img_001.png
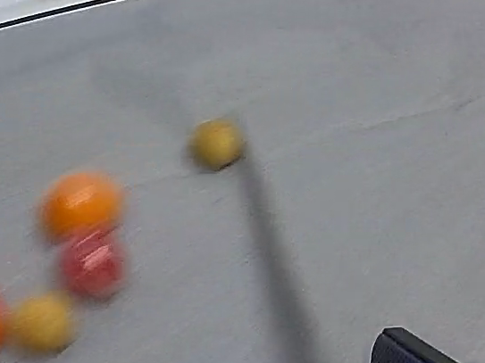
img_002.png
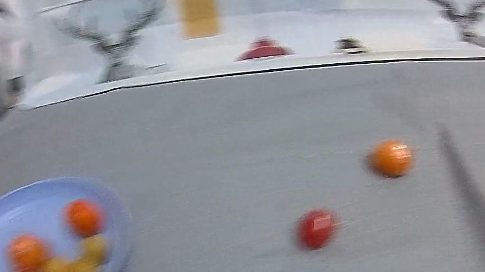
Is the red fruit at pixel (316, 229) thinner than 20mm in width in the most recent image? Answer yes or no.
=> no
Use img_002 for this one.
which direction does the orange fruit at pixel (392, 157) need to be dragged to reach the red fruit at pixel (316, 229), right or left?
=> left
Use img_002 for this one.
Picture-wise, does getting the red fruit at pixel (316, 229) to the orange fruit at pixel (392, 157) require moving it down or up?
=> up
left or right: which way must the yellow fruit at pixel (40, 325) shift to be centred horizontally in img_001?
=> right
